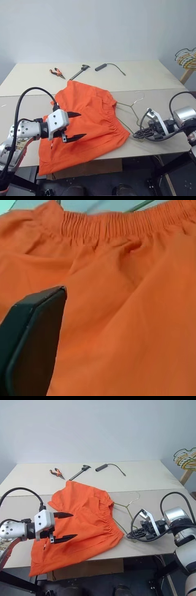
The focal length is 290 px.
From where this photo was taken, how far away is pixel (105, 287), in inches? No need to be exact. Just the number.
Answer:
9
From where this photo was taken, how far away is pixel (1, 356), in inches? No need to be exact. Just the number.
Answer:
3
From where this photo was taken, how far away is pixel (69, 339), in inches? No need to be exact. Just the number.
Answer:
9
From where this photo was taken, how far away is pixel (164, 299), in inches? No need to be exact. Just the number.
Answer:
8
